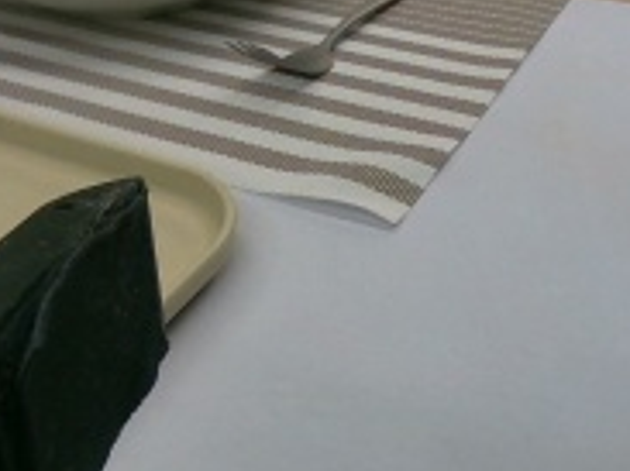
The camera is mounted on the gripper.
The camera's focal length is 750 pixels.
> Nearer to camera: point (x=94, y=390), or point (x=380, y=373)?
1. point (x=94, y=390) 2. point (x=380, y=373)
1
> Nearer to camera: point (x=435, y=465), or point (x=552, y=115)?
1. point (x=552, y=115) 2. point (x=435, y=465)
2
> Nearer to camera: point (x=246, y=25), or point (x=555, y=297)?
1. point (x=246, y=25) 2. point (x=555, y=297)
2
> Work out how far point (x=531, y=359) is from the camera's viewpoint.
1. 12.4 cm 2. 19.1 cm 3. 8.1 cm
2
